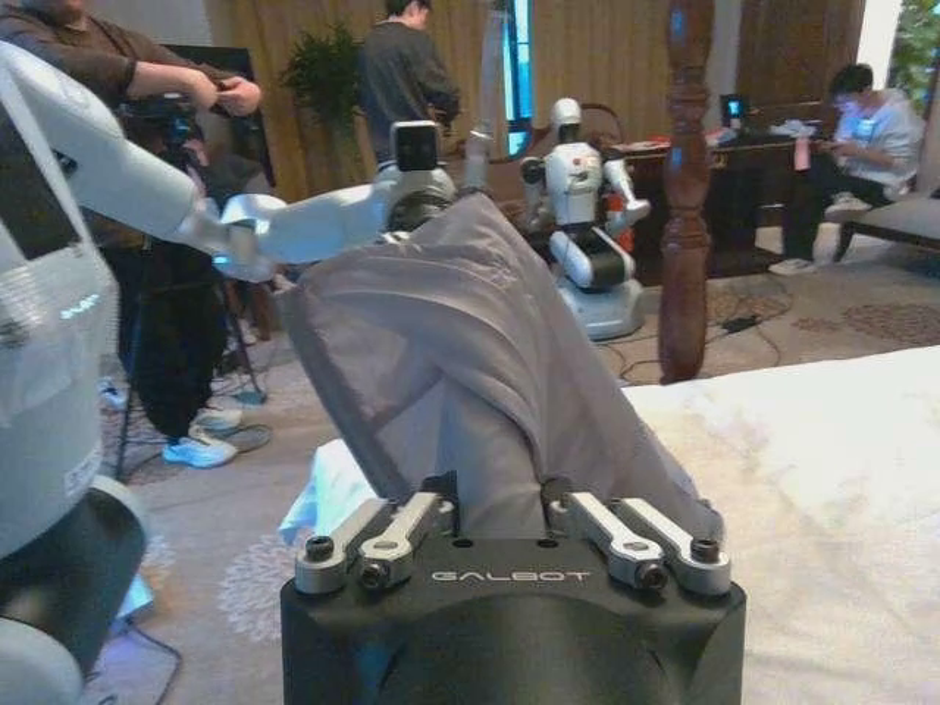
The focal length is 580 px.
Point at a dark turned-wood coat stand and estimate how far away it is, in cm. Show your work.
Position in the image: (683, 309)
Opposite edges: (665, 191), (706, 192)
Size in pixels = sqrt((706 - 665)^2 + (192 - 191)^2) = 41 px
Actual size: about 7.2 cm
Depth = focal length * actual size / size in pixels = 580 * 7.2 / 41 = 101.9 cm
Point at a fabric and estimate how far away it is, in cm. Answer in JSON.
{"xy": [892, 131], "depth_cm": 314.4}
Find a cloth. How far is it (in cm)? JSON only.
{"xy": [817, 184], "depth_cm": 335.5}
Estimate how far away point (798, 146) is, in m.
3.278
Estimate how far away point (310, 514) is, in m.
0.877
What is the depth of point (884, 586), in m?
0.567
